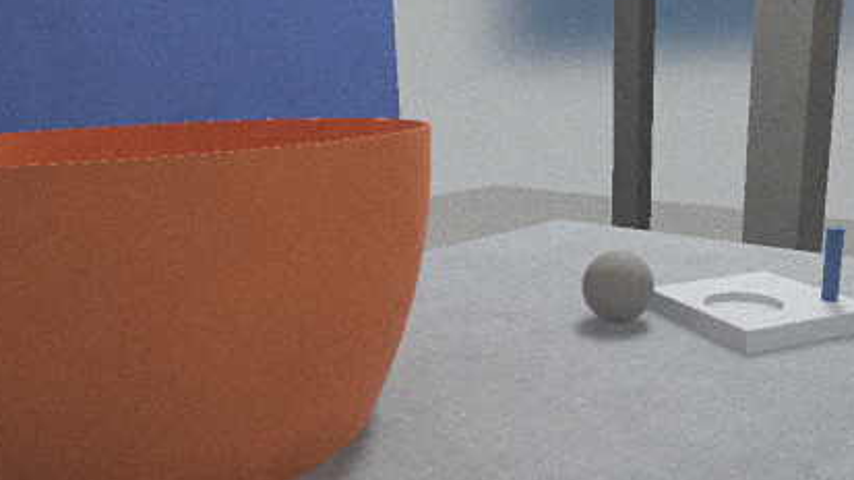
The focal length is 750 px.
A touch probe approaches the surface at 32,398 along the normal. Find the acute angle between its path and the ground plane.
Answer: 15 deg
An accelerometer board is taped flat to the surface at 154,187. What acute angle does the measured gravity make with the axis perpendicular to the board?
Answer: 88 deg
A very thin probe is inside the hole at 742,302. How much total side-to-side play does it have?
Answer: 4.5 cm
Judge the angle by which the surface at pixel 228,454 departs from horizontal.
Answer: 67 deg
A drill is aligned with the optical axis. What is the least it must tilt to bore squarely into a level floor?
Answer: 78 deg
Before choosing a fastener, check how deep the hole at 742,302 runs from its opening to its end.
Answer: 0.6 cm
